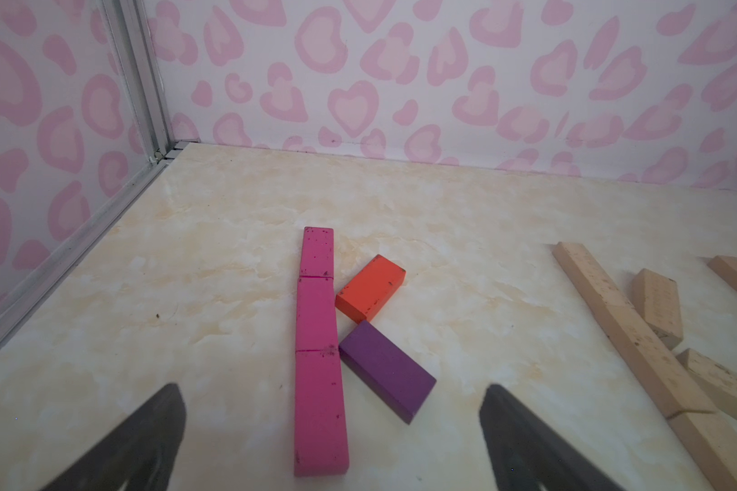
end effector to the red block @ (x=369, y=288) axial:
13.2 cm.
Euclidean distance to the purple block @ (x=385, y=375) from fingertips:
10.9 cm.
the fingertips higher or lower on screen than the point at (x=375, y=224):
Lower.
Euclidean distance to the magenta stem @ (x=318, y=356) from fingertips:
10.5 cm.
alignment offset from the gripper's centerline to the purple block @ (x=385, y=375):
Right: 3.3 cm, down: 7.7 cm.
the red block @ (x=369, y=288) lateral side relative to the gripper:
Right.
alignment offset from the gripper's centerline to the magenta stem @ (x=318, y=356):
Left: 0.9 cm, down: 7.1 cm.
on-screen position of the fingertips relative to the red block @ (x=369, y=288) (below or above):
Below.
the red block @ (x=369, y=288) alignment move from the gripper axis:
Right: 2.9 cm, down: 6.2 cm.
